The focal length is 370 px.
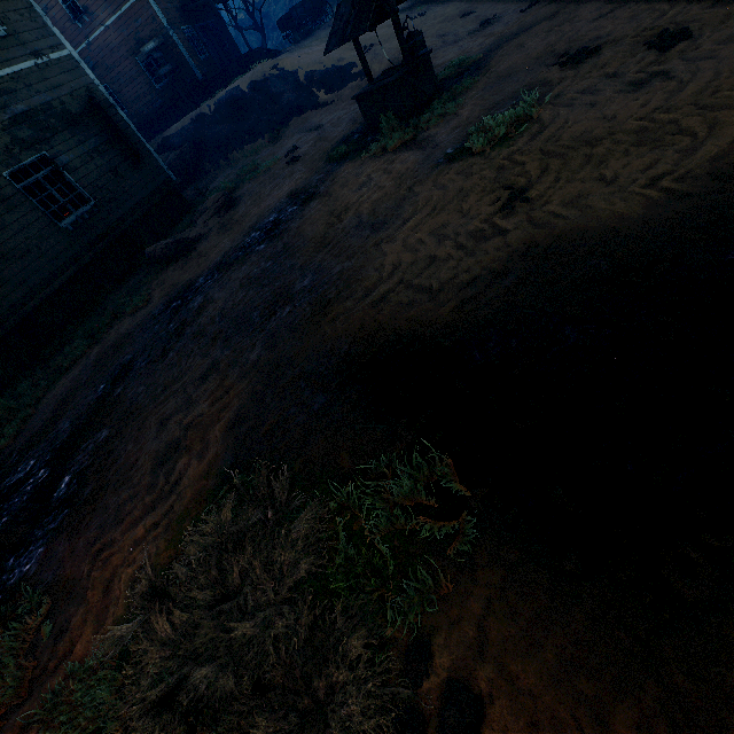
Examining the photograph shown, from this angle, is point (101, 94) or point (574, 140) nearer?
point (574, 140)

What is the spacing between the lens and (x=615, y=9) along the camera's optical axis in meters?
6.60

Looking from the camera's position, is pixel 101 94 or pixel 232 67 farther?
pixel 232 67

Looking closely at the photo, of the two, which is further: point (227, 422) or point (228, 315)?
point (228, 315)

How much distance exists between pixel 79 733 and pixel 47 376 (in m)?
7.88

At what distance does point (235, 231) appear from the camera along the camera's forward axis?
28.9ft

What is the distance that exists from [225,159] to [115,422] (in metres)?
16.5

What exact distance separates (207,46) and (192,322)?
2591 cm

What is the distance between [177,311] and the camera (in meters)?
6.93

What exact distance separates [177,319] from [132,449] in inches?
116

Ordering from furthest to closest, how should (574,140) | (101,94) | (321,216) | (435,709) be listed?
1. (101,94)
2. (321,216)
3. (574,140)
4. (435,709)

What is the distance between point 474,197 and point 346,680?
456 cm

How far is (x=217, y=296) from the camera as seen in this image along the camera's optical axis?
646 cm

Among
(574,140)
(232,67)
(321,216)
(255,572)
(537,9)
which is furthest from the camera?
(232,67)

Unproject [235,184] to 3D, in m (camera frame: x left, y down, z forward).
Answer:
(4.69, -6.53, 13.10)

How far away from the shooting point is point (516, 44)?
321 inches

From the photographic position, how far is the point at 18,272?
905cm

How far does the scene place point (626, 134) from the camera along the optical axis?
12.7 feet

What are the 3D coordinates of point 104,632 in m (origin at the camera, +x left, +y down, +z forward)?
(1.95, 1.97, 2.73)

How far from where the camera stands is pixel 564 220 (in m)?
3.39

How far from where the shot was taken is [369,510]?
233cm

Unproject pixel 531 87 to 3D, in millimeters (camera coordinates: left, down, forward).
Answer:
(-2666, -4524, 5945)

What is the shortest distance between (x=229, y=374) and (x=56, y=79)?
12435mm
